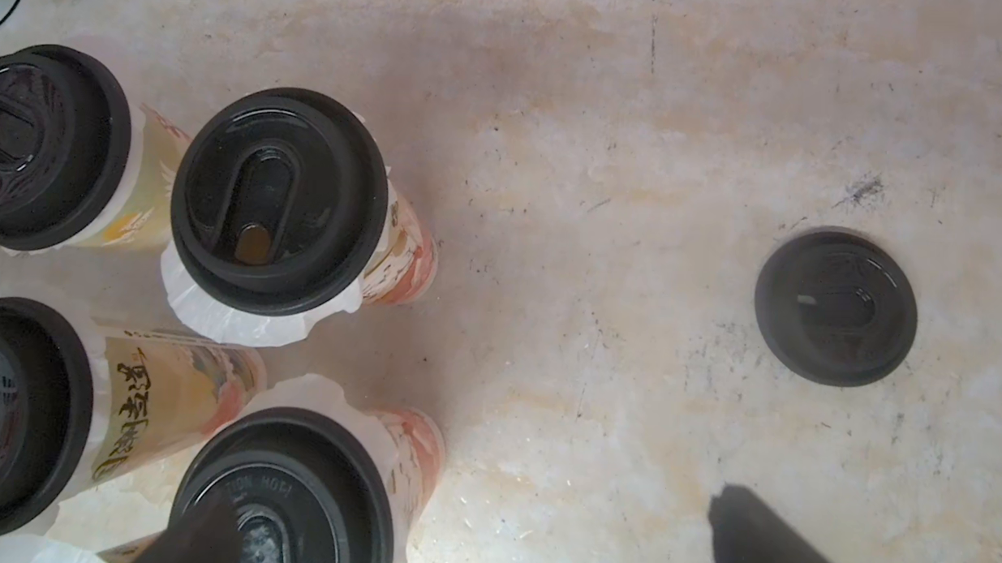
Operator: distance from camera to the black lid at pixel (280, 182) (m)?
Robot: 0.22m.
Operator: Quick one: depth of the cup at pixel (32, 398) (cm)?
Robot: 22cm.
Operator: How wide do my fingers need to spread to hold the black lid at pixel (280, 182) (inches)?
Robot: 3in.
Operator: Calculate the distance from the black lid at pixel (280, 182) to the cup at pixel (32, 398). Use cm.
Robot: 13cm.
